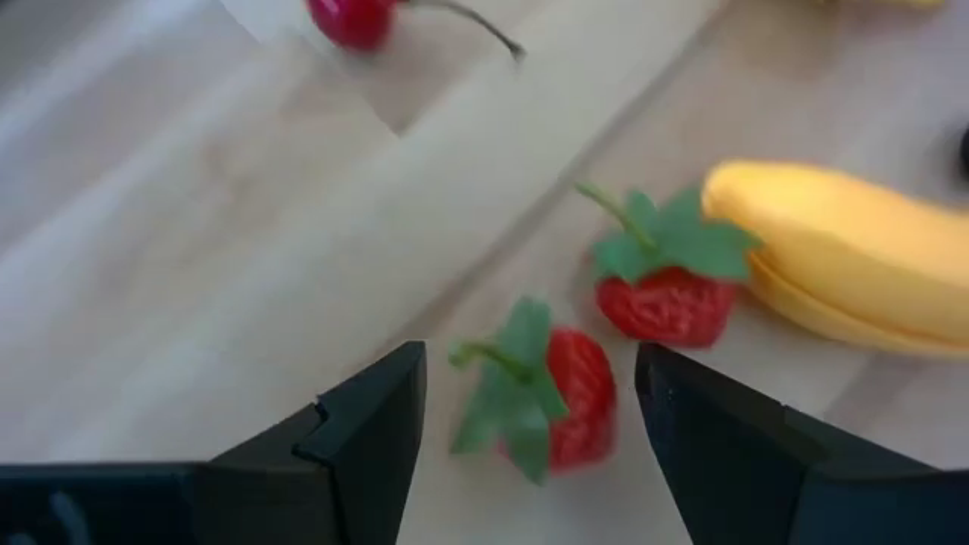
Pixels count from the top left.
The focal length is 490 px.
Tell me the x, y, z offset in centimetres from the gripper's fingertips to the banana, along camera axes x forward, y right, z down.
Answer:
(-0.6, 6.7, -2.3)
